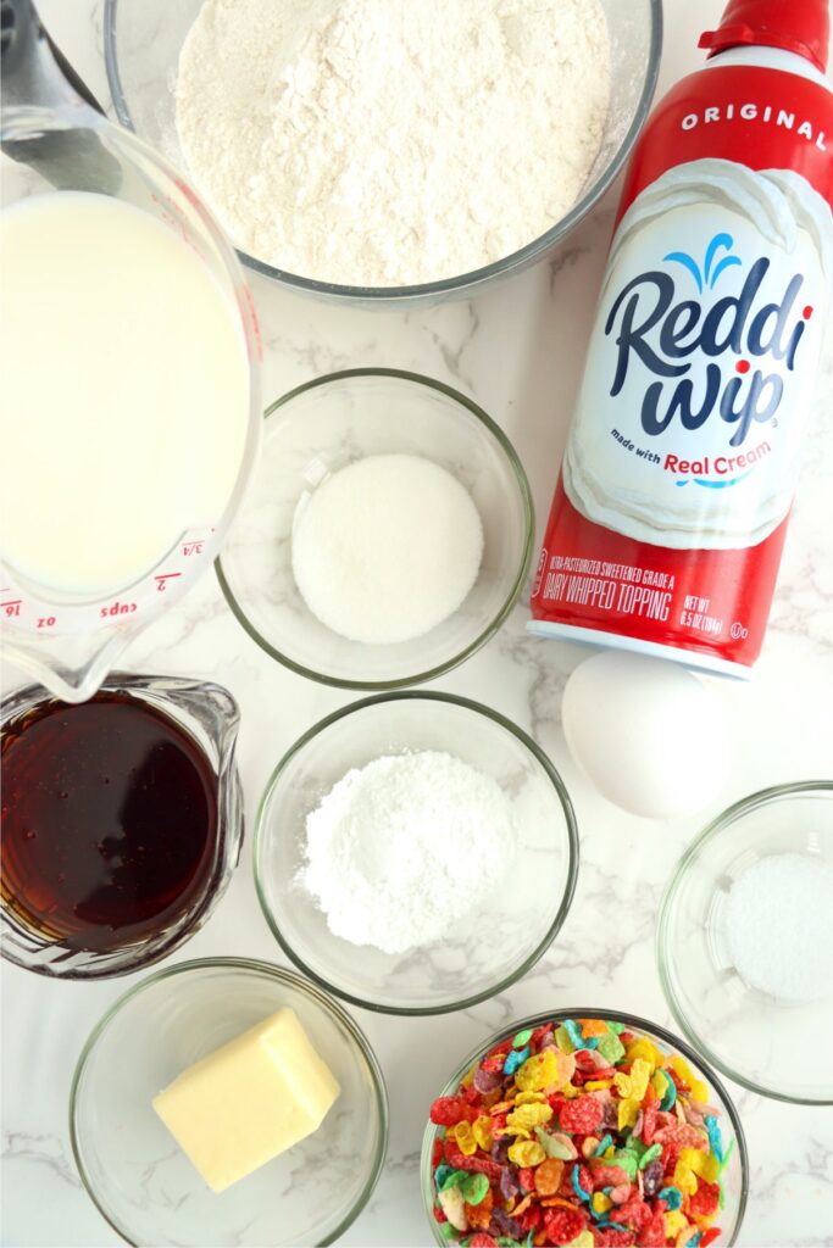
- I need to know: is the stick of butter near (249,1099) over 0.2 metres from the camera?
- Yep.
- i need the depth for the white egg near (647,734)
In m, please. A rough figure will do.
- 0.43 metres.
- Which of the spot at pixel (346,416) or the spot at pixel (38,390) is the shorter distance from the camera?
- The spot at pixel (38,390).
